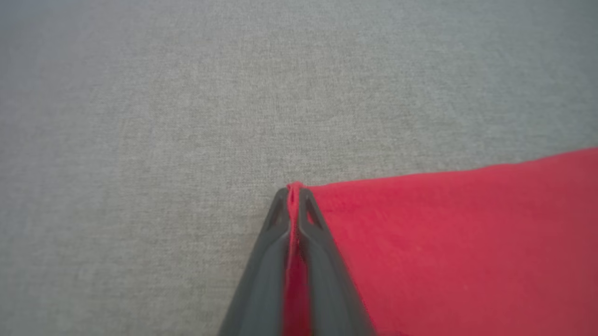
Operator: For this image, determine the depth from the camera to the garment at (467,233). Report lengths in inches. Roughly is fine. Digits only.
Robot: 4
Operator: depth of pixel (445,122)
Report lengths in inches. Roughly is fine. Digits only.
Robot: 5
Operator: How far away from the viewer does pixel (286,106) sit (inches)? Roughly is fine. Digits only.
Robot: 5
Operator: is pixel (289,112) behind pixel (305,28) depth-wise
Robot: No
